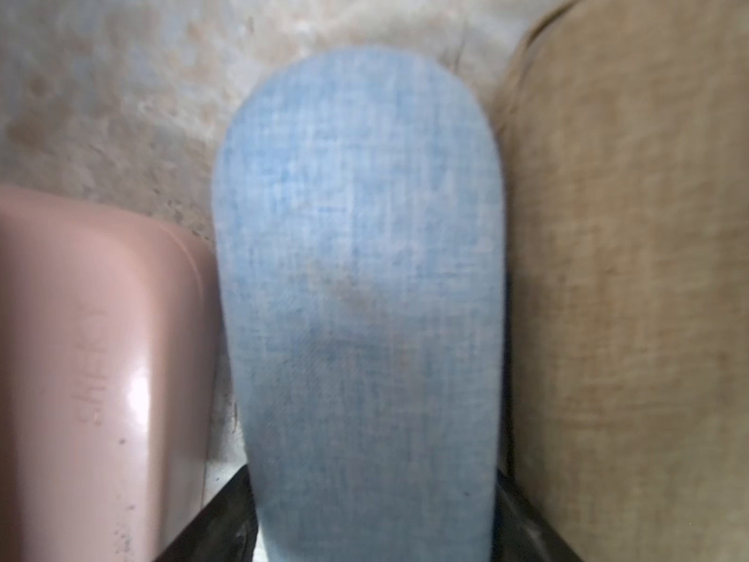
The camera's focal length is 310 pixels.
hand lateral shift for the tan case at (658, 292) - Right by 57 mm.
in-hand camera vertical offset from the gripper axis to the tan case at (658, 292) - Up by 62 mm.
